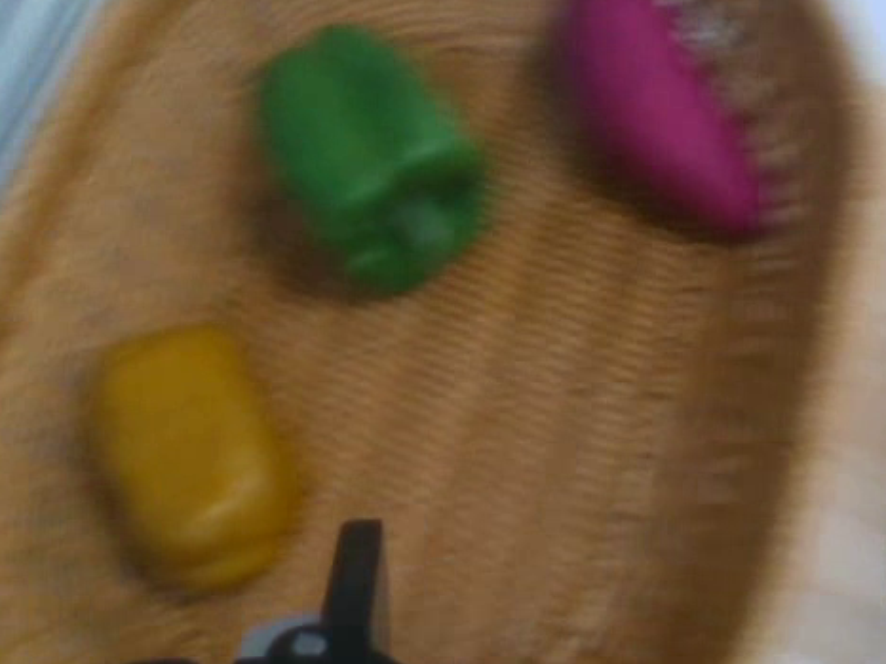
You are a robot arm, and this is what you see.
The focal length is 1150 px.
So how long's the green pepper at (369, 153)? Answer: 3.5 inches
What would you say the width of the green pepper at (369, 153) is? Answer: 2.3 inches
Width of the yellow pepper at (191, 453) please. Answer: 2.2 inches
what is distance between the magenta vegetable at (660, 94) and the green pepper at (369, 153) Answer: 4.0 inches
